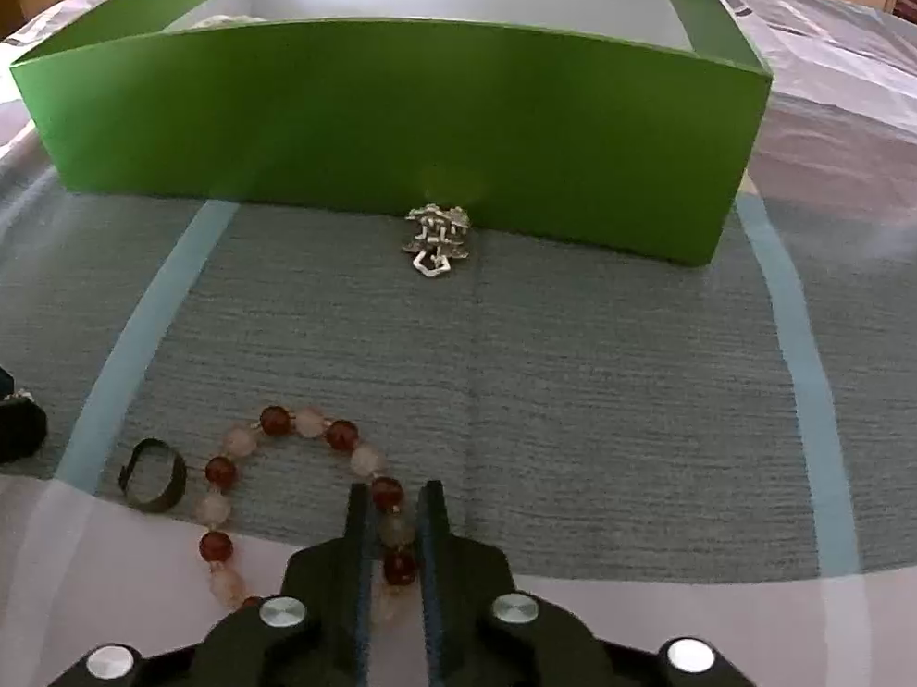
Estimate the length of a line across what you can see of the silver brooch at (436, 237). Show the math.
Real size ≈ 2.2 cm
Edges: (432, 277), (440, 207)
Size in pixels = sqrt((440 - 432)^2 + (277 - 207)^2) = 70 px
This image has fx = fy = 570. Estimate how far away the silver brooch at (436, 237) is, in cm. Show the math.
Depth = focal length * real size / size in pixels = 570 * 2.2 / 70 = 17.9 cm
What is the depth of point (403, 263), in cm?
17.9
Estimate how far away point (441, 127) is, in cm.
15.7
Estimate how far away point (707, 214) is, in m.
0.152
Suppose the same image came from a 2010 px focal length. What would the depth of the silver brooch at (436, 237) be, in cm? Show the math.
Depth = focal length * real size / size in pixels = 2010 * 2.2 / 70 = 63.2 cm
